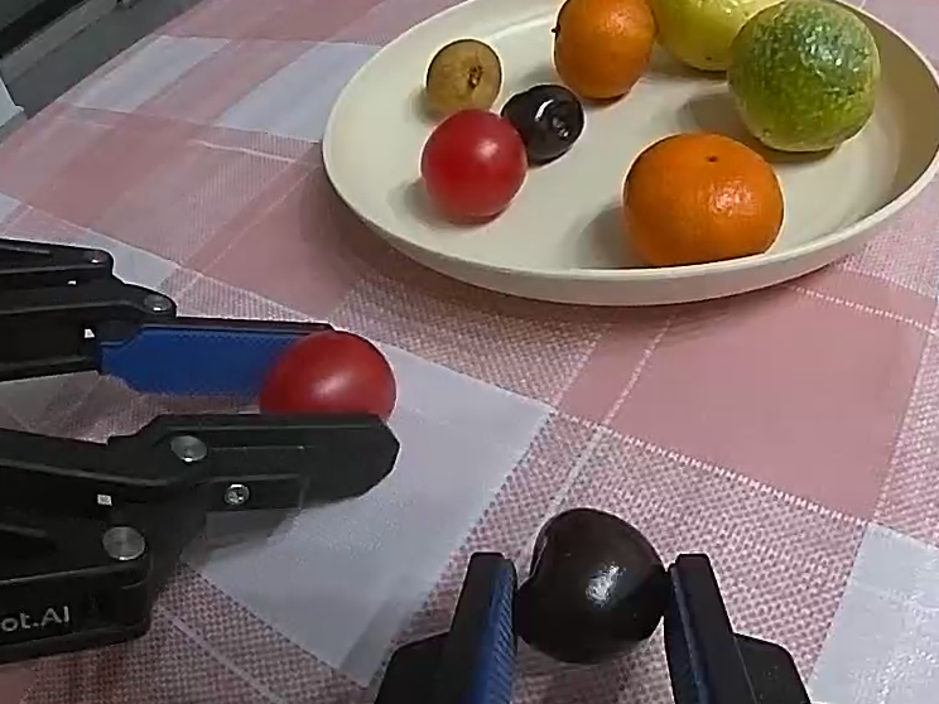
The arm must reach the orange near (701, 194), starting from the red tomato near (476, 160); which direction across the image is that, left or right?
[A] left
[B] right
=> B
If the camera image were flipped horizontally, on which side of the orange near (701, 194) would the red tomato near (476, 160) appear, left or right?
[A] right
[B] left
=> A
